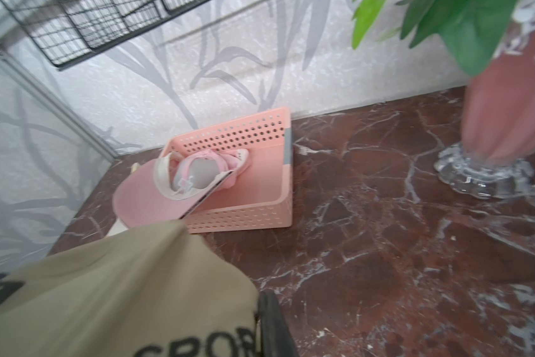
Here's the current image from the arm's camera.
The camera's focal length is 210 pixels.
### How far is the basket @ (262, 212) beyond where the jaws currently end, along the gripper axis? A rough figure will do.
20 centimeters from the fingertips.

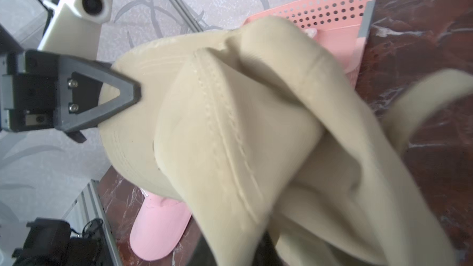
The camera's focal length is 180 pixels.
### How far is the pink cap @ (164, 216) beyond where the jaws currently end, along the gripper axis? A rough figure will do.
18 centimeters from the fingertips.

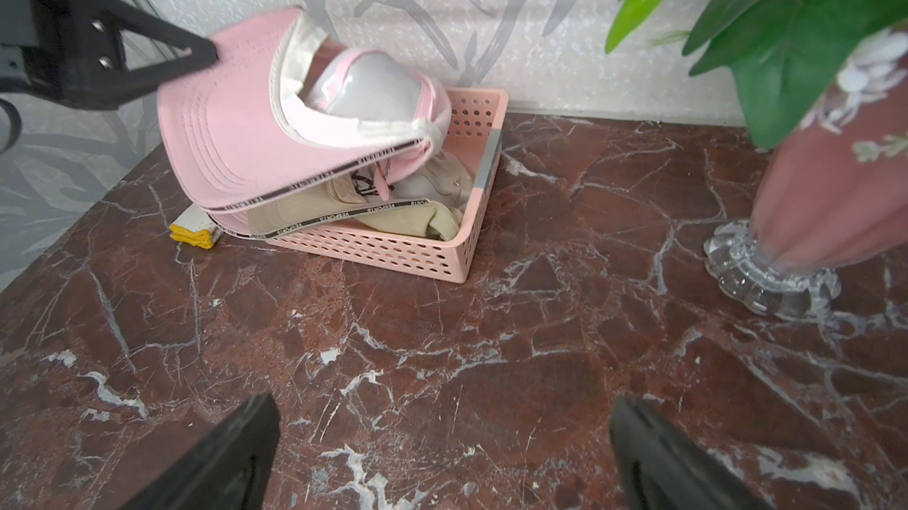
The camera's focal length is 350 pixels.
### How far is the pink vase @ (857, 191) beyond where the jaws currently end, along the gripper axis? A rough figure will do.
12 centimeters from the fingertips.

